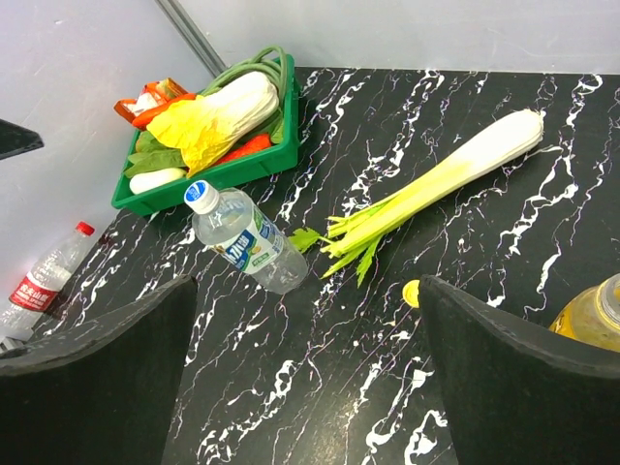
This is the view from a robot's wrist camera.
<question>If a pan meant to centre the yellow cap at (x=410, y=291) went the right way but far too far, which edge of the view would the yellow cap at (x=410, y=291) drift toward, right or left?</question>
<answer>Left.</answer>
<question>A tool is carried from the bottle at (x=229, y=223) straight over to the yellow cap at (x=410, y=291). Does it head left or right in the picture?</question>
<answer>Right.</answer>
